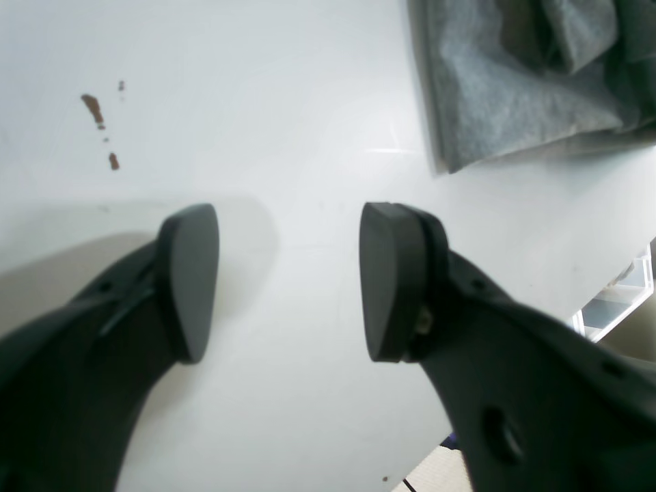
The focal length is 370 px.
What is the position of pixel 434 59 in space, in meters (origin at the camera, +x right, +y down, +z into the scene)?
(0.049, -0.087, 0.178)

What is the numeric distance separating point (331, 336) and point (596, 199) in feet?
0.726

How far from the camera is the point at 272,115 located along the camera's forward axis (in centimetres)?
14.4

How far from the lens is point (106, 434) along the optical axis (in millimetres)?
68

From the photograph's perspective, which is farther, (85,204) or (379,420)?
(379,420)

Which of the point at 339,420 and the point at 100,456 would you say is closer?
the point at 100,456

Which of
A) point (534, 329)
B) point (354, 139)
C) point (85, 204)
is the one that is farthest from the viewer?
point (354, 139)

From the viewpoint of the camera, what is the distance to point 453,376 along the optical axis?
3.29 inches

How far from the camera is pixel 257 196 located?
0.467 feet

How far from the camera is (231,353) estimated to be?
13.9 cm

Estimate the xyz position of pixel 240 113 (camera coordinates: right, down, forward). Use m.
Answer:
(-0.033, -0.050, 0.138)

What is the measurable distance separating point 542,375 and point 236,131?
4.75 inches

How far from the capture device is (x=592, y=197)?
0.864 ft

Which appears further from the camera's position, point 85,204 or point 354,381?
point 354,381

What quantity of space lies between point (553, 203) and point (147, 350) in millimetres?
244

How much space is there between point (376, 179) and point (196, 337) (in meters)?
0.109

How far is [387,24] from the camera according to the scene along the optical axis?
0.550ft

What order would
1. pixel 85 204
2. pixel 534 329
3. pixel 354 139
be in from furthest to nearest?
pixel 354 139
pixel 85 204
pixel 534 329

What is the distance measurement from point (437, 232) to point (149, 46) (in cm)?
11.3

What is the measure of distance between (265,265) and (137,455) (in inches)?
3.18

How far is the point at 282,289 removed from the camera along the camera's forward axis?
149 millimetres

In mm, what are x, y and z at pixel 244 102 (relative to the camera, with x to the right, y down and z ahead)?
(-32, -54, 138)

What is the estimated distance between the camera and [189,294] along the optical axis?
88 mm
